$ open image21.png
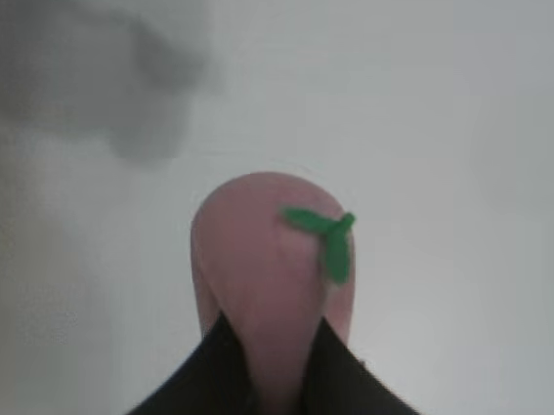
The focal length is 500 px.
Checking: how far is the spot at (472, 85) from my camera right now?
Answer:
0.41m.
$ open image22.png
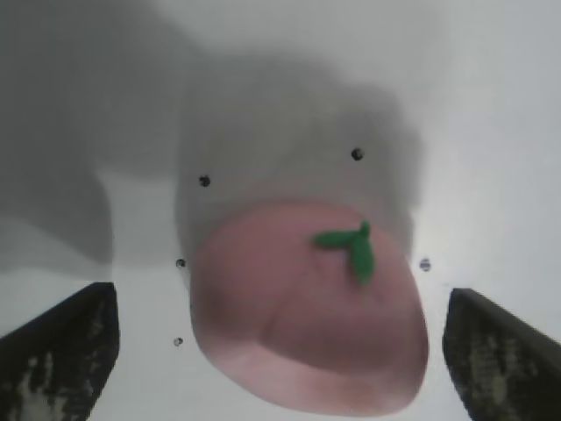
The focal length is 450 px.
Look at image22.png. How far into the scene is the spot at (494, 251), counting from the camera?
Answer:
0.15m.
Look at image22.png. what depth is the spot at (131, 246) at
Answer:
0.14m.
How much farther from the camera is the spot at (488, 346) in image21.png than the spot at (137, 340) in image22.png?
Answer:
0.23m.
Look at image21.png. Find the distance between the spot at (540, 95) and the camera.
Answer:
0.41m.
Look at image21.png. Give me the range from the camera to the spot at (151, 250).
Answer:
0.36m.
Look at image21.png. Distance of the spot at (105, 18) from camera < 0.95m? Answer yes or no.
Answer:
Yes.
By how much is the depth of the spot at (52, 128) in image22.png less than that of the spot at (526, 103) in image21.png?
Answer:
0.28m.
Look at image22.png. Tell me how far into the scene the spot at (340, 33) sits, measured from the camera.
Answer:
0.13m.
